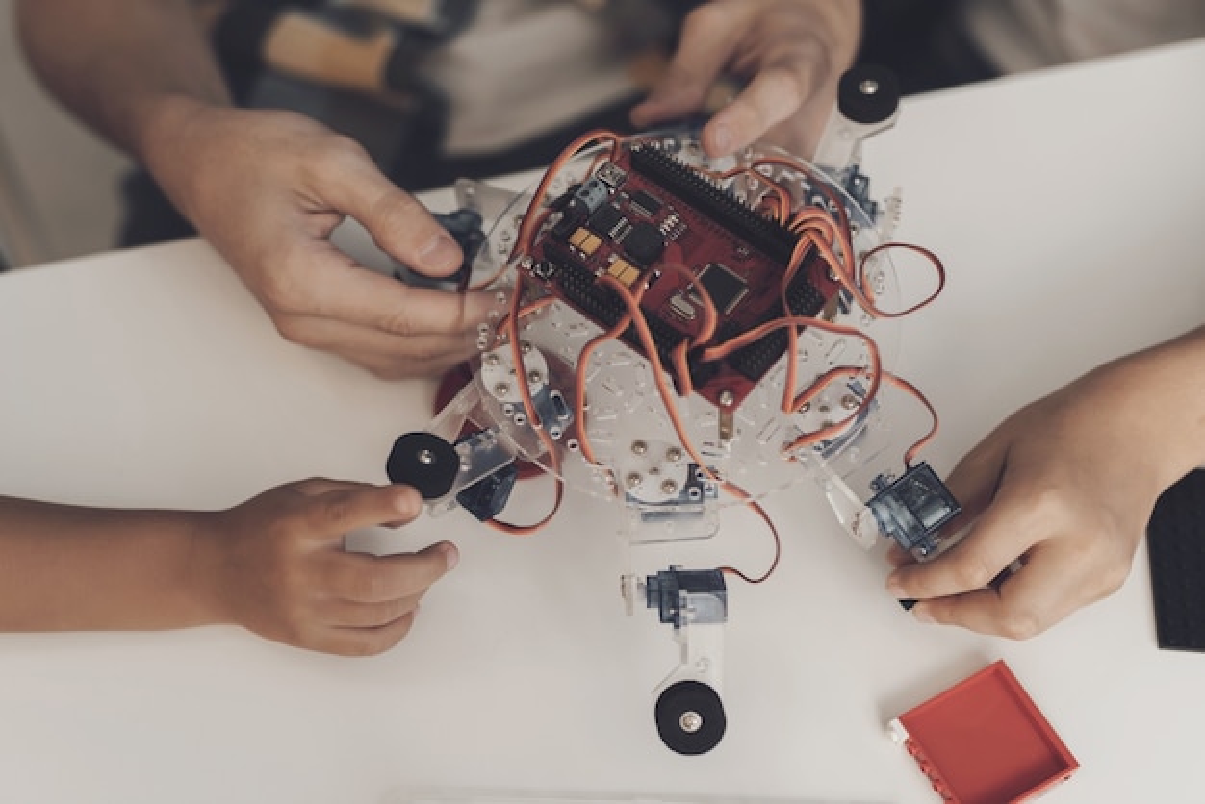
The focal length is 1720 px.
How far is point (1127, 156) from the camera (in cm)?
85.2
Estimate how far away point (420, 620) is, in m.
0.775
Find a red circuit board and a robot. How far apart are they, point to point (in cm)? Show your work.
Red circuit board: at (705, 252), depth ≈ 70.0 cm
Robot: at (688, 362), depth ≈ 68.1 cm
Gap across the image ≈ 4.6 cm
Depth gap = 70.0 − 68.1 = 1.9 cm
Total distance = √(gap across the image² + depth gap²) = √(4.6² + 1.9²) = 5.0 cm
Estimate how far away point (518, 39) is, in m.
0.954
